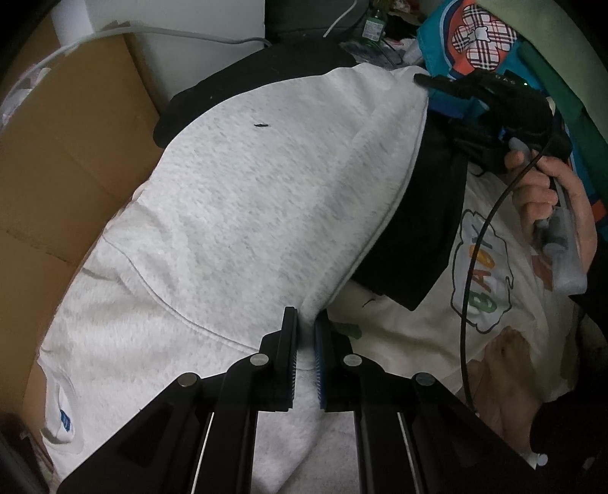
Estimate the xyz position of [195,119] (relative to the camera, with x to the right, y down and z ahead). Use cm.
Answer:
(-10.5, -12.9, 17.5)

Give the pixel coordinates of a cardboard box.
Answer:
(68,159)

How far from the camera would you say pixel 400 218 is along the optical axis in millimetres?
191

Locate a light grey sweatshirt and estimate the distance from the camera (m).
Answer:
(247, 212), 0.184 m

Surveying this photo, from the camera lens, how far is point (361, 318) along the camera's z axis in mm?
211

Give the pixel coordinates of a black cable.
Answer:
(467, 284)

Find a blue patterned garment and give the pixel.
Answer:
[455,38]

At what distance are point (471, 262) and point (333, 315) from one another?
8.05 inches

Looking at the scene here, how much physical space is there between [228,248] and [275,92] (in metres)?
0.162

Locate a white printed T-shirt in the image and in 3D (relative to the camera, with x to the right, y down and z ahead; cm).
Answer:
[482,273], at (23.8, 2.4, 24.6)

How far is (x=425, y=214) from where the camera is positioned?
194 millimetres

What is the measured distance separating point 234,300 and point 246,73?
0.829 ft

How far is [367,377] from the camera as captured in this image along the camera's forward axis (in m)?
0.068

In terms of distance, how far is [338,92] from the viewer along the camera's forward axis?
203 mm

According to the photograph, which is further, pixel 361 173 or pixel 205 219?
pixel 205 219

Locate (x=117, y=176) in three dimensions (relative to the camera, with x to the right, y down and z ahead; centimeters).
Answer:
(-23.5, -9.9, 20.7)

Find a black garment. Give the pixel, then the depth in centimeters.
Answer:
(417,235), 19.1 centimeters

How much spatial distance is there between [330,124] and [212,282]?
175mm

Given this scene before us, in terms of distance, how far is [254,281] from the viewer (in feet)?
0.587

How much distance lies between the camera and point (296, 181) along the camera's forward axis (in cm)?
17.5

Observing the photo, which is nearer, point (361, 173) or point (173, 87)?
point (361, 173)

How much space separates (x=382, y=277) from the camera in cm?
19.5
